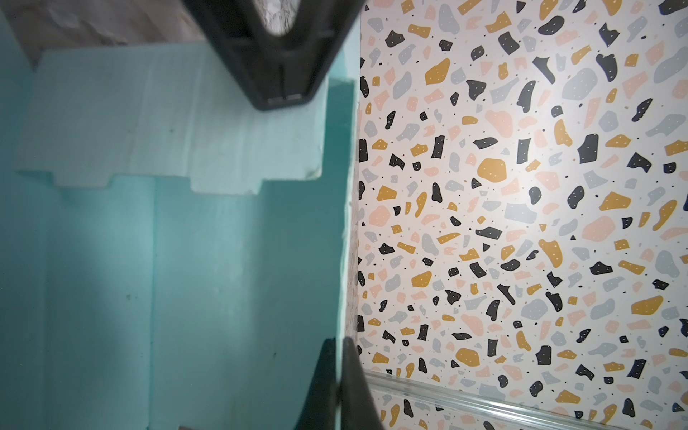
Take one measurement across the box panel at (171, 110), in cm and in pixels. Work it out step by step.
Real size ≈ 3.9 cm
Edges: (169, 175), (175, 44)
Size in the image = √((175 − 169)² + (175 − 44)²) = 131 px
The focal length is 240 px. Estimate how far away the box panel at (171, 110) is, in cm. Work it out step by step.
Depth = focal length × real size / size in the image = 240 × 3.9 / 131 = 7.1 cm
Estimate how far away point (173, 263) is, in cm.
14.2
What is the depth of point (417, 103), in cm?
59.1
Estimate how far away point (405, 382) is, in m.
0.756
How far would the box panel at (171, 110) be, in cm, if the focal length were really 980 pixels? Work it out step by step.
Depth = focal length × real size / size in the image = 980 × 3.9 / 131 = 29.2 cm
